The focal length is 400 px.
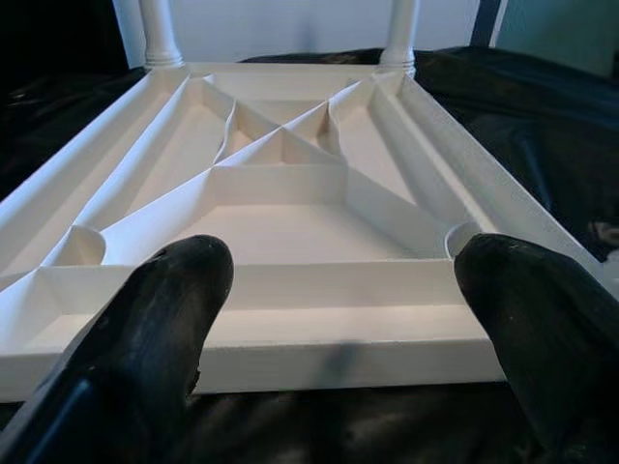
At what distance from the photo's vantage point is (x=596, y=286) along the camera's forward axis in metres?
0.067

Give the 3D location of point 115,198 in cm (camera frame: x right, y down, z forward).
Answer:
(-11.8, -1.8, 23.3)

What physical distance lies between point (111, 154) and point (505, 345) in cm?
28.6

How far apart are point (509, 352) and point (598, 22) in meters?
1.040

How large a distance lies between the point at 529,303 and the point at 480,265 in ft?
0.061

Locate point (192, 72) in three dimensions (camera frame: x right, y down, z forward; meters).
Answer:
(-0.146, -0.187, 0.474)

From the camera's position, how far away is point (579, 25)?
2.759 feet

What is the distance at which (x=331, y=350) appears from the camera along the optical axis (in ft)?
0.471

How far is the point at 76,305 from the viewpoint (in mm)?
163

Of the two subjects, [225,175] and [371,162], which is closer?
[225,175]

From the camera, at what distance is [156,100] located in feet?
1.342

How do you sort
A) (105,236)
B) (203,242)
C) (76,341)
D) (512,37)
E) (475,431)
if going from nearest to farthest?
(76,341), (203,242), (475,431), (105,236), (512,37)

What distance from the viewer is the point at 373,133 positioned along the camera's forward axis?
38.6 cm

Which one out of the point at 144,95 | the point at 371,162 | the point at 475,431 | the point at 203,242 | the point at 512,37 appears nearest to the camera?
the point at 203,242

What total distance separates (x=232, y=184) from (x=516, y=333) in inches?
8.21

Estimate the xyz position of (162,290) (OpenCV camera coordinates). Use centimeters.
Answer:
(-2.7, 1.1, 6.9)

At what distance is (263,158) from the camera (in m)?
0.294

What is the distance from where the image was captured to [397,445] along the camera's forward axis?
0.147 metres

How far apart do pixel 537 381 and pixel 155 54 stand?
510 mm

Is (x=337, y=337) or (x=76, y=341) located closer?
(x=76, y=341)

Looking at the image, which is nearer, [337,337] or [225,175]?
[337,337]

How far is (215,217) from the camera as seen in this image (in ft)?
0.811
